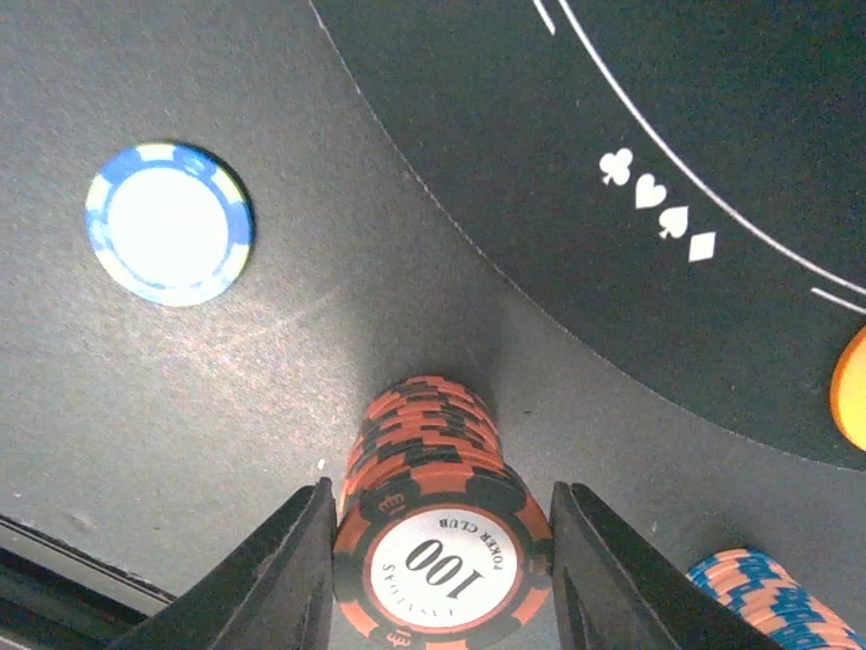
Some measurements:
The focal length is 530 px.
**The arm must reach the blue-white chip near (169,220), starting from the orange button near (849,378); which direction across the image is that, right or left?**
left

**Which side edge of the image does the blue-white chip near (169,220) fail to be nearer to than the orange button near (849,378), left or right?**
right

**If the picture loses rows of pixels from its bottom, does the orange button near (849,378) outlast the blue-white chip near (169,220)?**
no

